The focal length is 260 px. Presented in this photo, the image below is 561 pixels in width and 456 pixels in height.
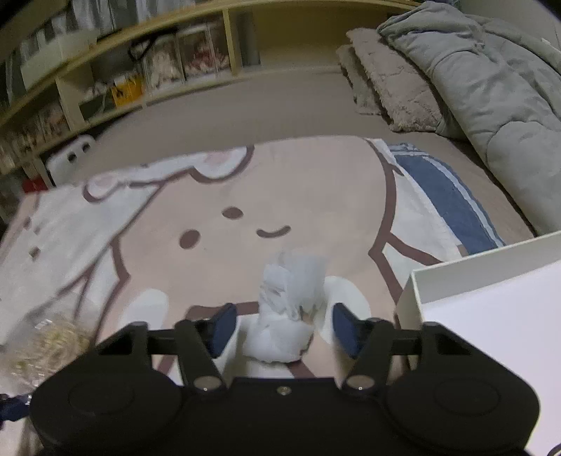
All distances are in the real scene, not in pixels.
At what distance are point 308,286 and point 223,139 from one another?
1.243 ft

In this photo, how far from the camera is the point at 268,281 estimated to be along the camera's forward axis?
171mm

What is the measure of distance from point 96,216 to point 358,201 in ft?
1.123

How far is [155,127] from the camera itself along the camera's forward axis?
21.38 inches

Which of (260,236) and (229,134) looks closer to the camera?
(260,236)

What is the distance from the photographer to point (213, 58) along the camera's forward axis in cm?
70.0

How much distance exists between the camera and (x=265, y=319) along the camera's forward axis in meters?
0.168

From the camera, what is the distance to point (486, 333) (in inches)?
5.67

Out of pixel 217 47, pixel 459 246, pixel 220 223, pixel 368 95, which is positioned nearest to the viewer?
pixel 459 246

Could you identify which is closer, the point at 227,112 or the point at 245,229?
the point at 245,229

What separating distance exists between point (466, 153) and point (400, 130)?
14.3cm

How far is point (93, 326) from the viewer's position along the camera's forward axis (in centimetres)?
18.7

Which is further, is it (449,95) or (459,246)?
(449,95)

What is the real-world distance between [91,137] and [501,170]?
1190 mm

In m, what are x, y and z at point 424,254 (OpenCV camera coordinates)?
(0.122, 0.011, 0.209)

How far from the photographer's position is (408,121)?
1.431 feet

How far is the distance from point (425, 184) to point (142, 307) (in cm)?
33.1

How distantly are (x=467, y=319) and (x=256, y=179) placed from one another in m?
0.266

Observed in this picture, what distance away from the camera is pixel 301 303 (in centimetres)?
16.7

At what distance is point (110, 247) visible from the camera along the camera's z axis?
25.3cm

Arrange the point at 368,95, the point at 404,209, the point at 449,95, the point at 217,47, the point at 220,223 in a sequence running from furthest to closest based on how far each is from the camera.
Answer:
the point at 217,47 → the point at 368,95 → the point at 449,95 → the point at 220,223 → the point at 404,209

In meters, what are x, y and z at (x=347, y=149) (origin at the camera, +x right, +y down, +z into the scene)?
(0.080, -0.123, 0.323)

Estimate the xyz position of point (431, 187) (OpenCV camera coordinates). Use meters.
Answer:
(0.173, -0.067, 0.274)
